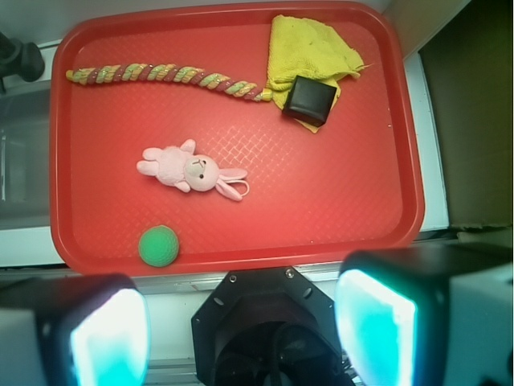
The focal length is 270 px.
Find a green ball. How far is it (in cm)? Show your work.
Position in the image: (158, 245)
Edge pixels: (141, 256), (177, 238)
Apparent size = sqrt((177 - 141)^2 + (256 - 238)^2) = 40 px
Physical size: about 4.0 cm
Depth = focal length * physical size / apparent size = 270 * 4.0 / 40 = 27.0 cm
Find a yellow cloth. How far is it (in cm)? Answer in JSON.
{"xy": [306, 49], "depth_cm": 28.6}
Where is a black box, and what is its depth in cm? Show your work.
Position in the image: (309, 100)
Edge pixels: (287, 94), (329, 111)
Apparent size = sqrt((329 - 287)^2 + (111 - 94)^2) = 45 px
Physical size: about 4.7 cm
Depth = focal length * physical size / apparent size = 270 * 4.7 / 45 = 28.2 cm
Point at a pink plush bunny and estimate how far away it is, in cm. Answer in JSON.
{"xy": [189, 169], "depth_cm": 26.5}
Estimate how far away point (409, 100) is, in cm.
29.2
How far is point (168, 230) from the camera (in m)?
0.274
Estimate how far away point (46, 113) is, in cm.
30.4
